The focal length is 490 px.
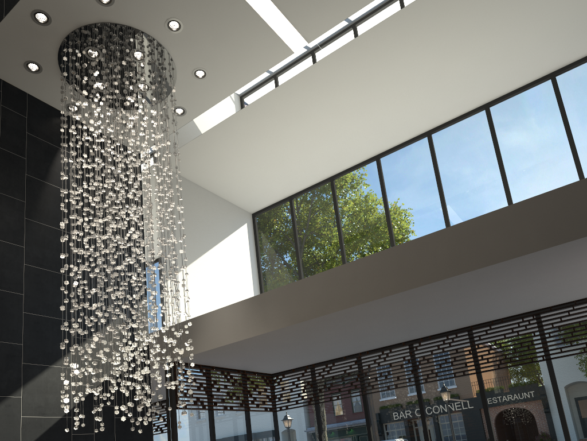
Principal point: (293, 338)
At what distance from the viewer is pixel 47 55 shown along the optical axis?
216 inches

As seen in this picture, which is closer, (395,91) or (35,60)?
(35,60)

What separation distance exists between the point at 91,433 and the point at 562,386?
567cm

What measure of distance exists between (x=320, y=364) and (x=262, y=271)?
2.20m

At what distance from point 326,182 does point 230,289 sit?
249cm

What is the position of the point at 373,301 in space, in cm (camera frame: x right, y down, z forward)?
(84, -39, 518)

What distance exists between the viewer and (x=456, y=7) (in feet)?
18.0

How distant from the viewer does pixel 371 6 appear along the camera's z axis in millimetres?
5362

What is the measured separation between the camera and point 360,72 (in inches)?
246

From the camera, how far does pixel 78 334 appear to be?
19.0ft

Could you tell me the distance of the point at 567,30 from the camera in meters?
5.99

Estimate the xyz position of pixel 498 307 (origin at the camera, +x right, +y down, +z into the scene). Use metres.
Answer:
(2.49, -0.39, 5.99)

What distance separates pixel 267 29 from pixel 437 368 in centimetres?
472

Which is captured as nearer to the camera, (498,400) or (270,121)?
(498,400)

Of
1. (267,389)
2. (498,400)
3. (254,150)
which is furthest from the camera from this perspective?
(267,389)

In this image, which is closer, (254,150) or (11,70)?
(11,70)

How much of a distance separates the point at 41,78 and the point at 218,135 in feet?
7.53

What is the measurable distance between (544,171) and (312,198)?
3.68m

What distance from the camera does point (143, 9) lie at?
509 cm

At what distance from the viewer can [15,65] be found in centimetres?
557

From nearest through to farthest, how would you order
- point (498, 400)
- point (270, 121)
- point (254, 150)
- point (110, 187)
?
point (110, 187), point (498, 400), point (270, 121), point (254, 150)

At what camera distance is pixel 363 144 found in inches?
304

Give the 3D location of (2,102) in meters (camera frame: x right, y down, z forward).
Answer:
(-3.34, -2.71, 5.66)
